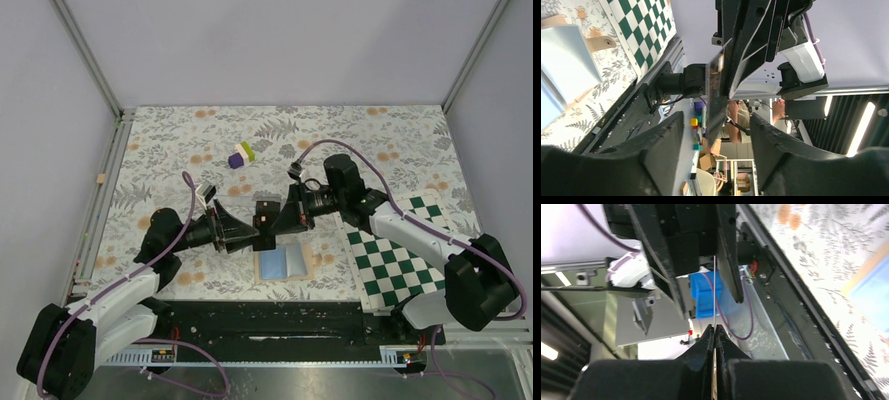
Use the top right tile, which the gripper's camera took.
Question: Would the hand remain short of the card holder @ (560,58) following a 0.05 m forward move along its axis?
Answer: Yes

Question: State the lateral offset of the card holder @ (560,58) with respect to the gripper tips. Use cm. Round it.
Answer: 19 cm to the left or so.

